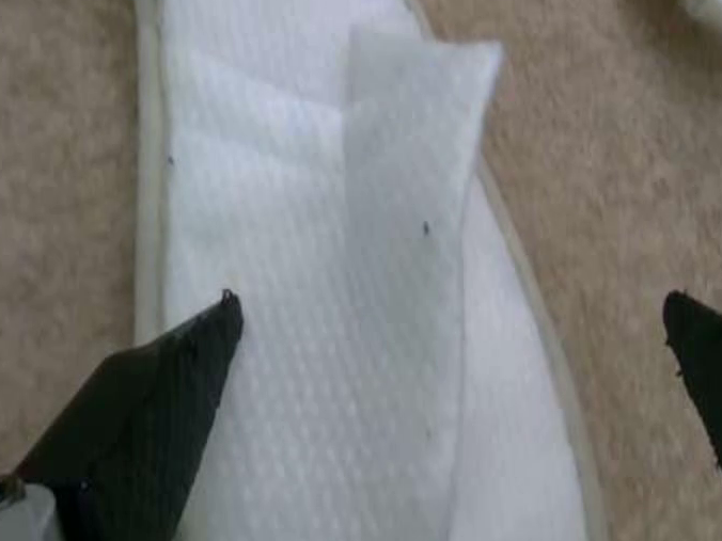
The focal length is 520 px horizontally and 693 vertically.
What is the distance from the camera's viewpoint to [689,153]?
20.3cm

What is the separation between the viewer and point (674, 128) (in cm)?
20.5

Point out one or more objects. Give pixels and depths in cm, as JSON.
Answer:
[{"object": "flat white fabric slipper", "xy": [327, 356], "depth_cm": 13.2}]

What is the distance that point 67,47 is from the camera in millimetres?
149

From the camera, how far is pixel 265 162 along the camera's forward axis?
0.490ft

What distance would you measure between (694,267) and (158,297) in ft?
0.590

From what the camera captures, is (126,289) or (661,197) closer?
(126,289)

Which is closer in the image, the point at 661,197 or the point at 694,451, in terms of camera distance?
the point at 694,451

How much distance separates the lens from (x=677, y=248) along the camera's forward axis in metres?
0.181

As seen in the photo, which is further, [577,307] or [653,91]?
[653,91]

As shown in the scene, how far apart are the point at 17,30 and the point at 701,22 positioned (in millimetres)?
250

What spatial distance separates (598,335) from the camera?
0.522 ft

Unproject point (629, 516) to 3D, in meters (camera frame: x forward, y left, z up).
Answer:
(0.140, -0.078, -0.054)

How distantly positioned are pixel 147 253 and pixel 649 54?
0.209 meters

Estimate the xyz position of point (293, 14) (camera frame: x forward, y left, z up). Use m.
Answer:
(0.165, 0.020, 0.059)

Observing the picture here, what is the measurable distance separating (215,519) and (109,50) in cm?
10.0

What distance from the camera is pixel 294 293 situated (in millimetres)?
138

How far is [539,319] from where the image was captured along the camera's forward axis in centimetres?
15.6
